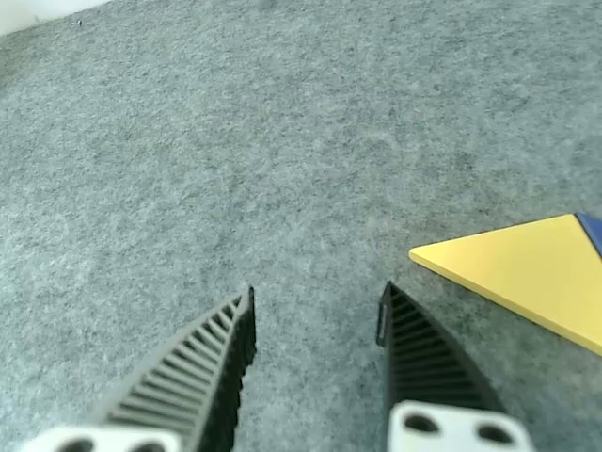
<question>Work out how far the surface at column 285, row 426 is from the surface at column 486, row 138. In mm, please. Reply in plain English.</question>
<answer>Straight-line distance, the surface at column 285, row 426 to the surface at column 486, row 138: 164 mm.</answer>
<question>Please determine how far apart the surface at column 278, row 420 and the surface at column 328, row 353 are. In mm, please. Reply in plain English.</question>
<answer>The surface at column 278, row 420 and the surface at column 328, row 353 sit about 33 mm from each other.</answer>
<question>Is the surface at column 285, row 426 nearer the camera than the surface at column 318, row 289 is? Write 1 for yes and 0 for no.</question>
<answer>1</answer>
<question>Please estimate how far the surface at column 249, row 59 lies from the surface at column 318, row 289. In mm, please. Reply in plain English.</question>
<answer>The direct distance between the surface at column 249, row 59 and the surface at column 318, row 289 works out to 182 mm.</answer>
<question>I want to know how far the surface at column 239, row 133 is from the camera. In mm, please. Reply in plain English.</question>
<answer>Relative to the camera, the surface at column 239, row 133 sits at a depth of 260 mm.</answer>
